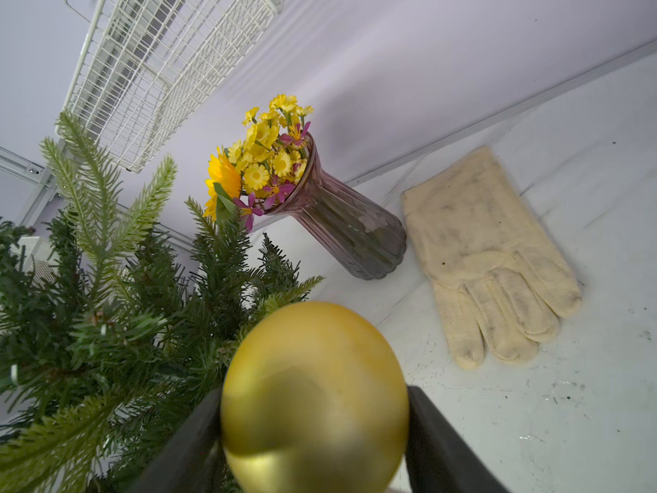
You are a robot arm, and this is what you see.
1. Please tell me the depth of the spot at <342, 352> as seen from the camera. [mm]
84 mm.
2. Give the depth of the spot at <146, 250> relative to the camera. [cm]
18.8 cm.
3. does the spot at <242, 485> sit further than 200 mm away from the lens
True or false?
False.
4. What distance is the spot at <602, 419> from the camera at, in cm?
25.0 cm.
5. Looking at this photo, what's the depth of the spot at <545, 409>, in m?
0.272 m.
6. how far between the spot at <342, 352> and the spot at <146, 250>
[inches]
6.6 in.
